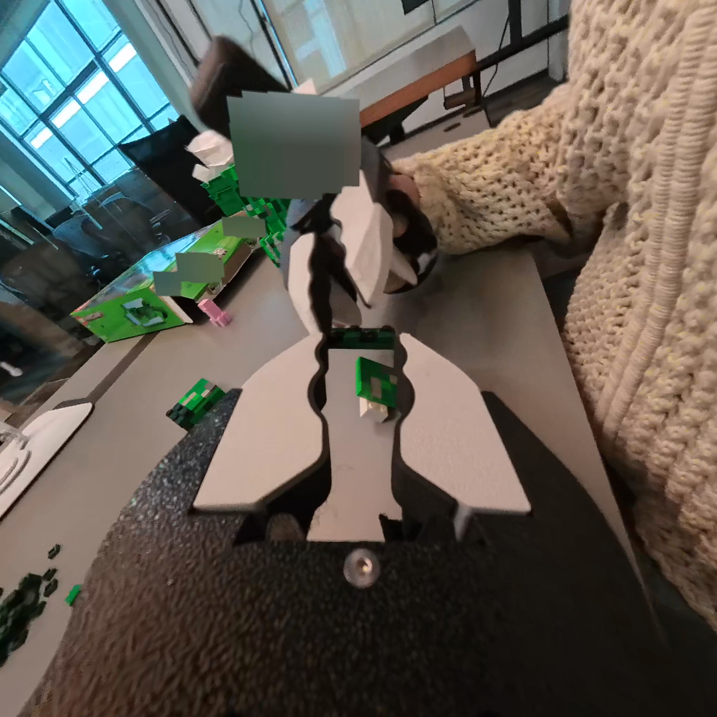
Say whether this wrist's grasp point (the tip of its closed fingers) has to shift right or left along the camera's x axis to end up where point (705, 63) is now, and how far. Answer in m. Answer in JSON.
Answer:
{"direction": "right", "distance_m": 0.096}

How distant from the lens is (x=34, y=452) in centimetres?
39.2

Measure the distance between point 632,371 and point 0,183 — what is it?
6463mm

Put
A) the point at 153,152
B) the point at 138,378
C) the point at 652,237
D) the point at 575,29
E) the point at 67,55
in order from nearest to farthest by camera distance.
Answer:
the point at 652,237 < the point at 575,29 < the point at 138,378 < the point at 153,152 < the point at 67,55

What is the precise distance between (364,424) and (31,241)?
18.934 ft

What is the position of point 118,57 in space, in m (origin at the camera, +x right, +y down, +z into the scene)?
(-2.694, -3.372, 3.372)

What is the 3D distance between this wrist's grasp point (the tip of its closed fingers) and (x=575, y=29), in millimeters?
191

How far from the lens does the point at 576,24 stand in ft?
0.49

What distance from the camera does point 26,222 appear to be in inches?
154.79

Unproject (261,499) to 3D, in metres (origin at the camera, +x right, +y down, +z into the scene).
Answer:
(-0.020, 0.030, 0.063)

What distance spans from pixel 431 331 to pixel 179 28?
476.8 cm

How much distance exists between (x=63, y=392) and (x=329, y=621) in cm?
69.2

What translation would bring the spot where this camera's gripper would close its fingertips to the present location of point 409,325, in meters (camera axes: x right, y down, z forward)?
(0.044, -0.020, 0.118)

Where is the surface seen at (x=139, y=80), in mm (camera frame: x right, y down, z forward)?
(-2545, -3235, 3496)

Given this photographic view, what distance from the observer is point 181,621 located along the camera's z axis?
0.143 ft

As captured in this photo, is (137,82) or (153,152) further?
(137,82)

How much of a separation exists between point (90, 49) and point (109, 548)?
5576 mm

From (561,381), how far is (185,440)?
0.612 ft

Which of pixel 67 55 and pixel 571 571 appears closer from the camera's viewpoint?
pixel 571 571

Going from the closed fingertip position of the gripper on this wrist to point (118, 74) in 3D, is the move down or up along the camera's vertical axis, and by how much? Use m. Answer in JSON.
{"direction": "up", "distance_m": 3.284}

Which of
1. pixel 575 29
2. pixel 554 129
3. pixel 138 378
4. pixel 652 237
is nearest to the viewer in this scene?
pixel 652 237

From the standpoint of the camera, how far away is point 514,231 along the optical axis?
262 millimetres

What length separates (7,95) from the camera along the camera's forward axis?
11.892 ft

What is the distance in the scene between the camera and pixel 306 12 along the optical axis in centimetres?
294.9

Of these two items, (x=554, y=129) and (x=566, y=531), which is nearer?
(x=566, y=531)

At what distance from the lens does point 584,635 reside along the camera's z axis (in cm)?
4.3

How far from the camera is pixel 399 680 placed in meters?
0.04
